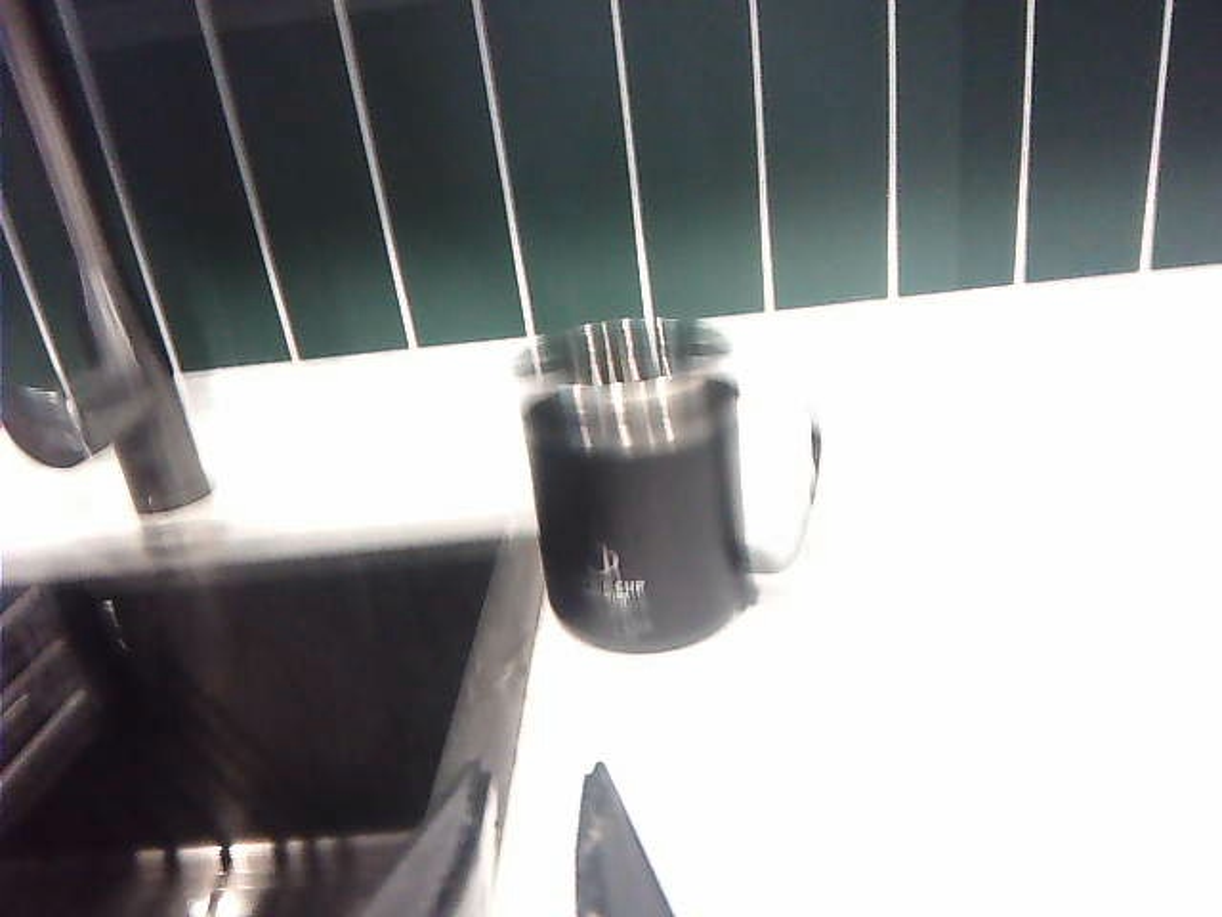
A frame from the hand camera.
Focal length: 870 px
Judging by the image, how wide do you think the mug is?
about 7.6 centimetres

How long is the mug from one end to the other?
about 13.2 centimetres

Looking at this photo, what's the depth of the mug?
about 28.8 centimetres

